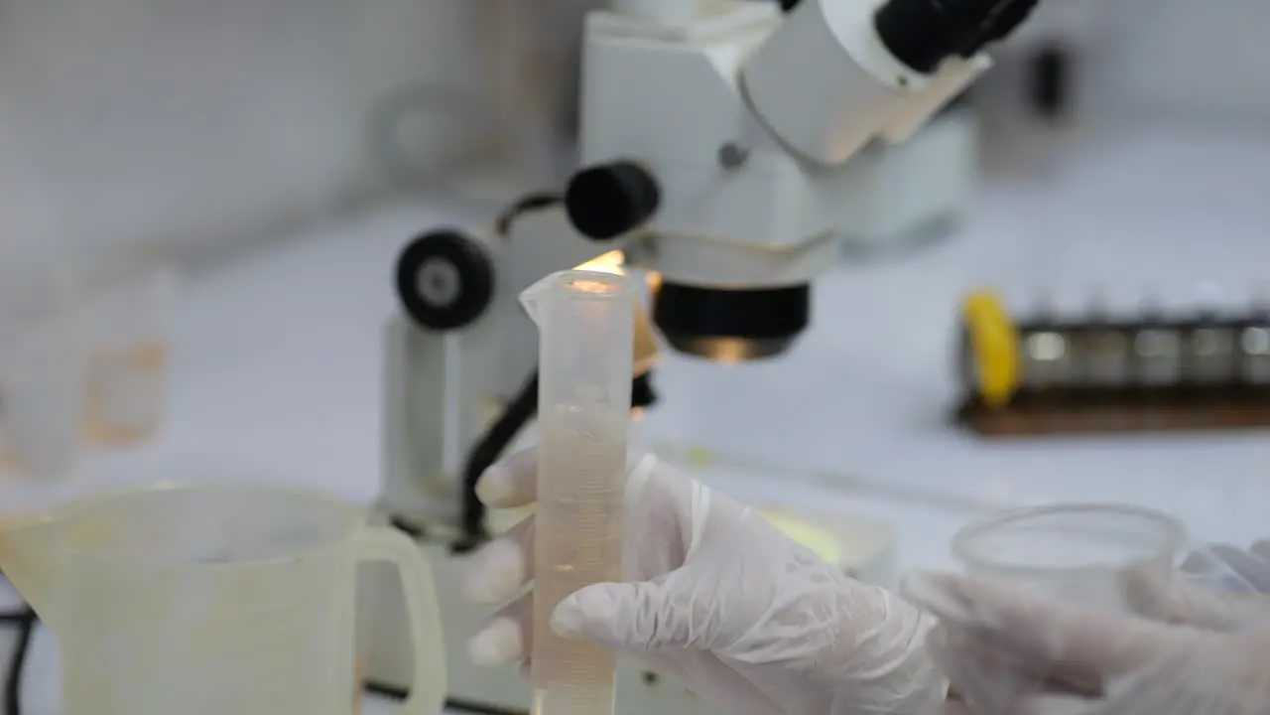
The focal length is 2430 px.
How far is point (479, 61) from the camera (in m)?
1.86
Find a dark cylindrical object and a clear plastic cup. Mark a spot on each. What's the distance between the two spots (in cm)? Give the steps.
Dark cylindrical object: at (611, 199), depth: about 96.0 cm
Clear plastic cup: at (1072, 550), depth: about 91.3 cm
Difference across the image: about 22.0 cm
Depth difference = 96.0 - 91.3 = 4.7 cm
Straight-line distance = sqrt(difference across the image^2 + depth difference^2) = sqrt(22.0^2 + 4.7^2) = 22.5 cm
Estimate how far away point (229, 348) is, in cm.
143.2
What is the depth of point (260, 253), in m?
1.62
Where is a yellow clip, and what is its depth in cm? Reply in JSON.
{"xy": [992, 347], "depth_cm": 137.0}
